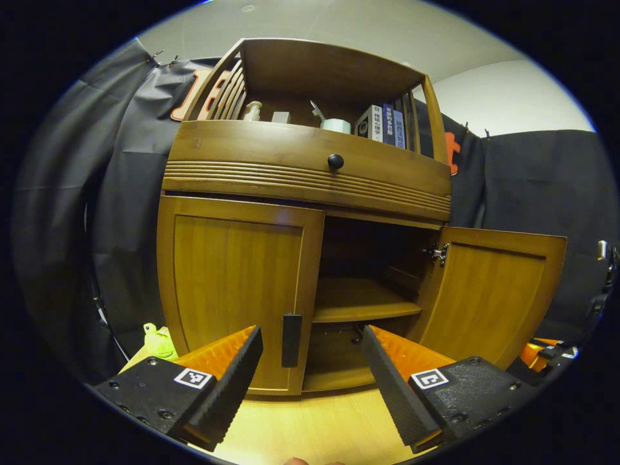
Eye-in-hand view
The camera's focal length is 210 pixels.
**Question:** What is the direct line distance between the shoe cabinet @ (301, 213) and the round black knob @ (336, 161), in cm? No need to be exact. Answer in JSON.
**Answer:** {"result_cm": 10}

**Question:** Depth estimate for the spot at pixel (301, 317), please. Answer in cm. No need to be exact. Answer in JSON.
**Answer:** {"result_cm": 30}

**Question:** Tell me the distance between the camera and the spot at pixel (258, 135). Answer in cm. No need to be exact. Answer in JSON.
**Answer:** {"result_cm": 28}

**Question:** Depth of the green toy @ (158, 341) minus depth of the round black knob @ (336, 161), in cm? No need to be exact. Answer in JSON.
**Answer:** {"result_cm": 6}

